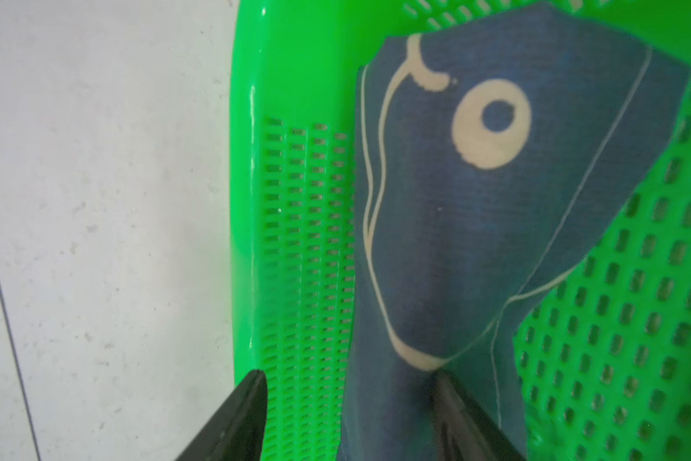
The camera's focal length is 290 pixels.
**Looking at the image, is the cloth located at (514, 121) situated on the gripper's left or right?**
right

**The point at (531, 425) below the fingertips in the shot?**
yes

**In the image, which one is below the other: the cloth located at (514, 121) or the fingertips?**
the fingertips

